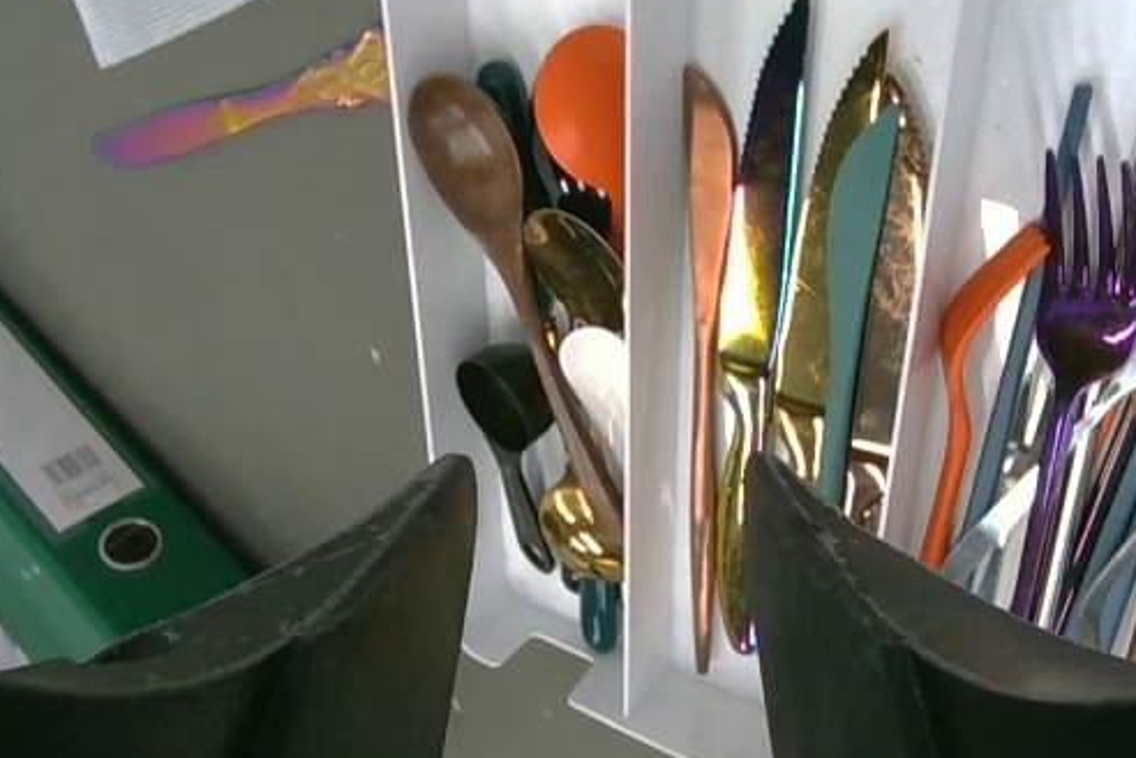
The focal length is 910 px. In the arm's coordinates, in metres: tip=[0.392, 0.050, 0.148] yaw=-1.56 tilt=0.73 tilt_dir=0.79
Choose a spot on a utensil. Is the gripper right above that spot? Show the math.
Utensil: at (462, 144)
Spot straight below the gripper: (851, 284)
Offset right in the image ≈ -0.113 m
Offset up in the image ≈ 0.030 m
Image right, in the arm's axes = (cos(yaw), sin(yaw)) = (cos(-1.56), sin(-1.56)) = (0.011, -1.000)
Image up, in the arm's axes = (-sin(yaw), cos(yaw)) = (1.000, 0.011)
Move = offset right * image right + offset up * image up = -0.113 * (0.011, -1.000) + 0.030 * (1.000, 0.011) = (0.029, 0.113) m
Goal = tip + move = (0.392, 0.050) + (0.029, 0.113) = (0.421, 0.163) m
Length of the move = sqrt(0.029^2 + 0.113^2) = 0.117 m
Lined up (within 0.02 m)? 0.117 >= 0.02, so no
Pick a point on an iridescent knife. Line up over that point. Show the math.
Iridescent knife: at (349, 79)
Spot straight below the gripper: (851, 284)
Offset right in the image ≈ -0.194 m
Offset up in the image ≈ 0.042 m
Image right, in the arm's axes = (cos(yaw), sin(yaw)) = (cos(-1.56), sin(-1.56)) = (0.011, -1.000)
Image up, in the arm's axes = (-sin(yaw), cos(yaw)) = (1.000, 0.011)
Move = offset right * image right + offset up * image up = -0.194 * (0.011, -1.000) + 0.042 * (1.000, 0.011) = (0.040, 0.194) m
Goal = tip + move = (0.392, 0.050) + (0.040, 0.194) = (0.432, 0.244) m
Length of the move = sqrt(0.040^2 + 0.194^2) = 0.198 m
Lined up already (within 0.02 m)? 0.198 >= 0.02, so no
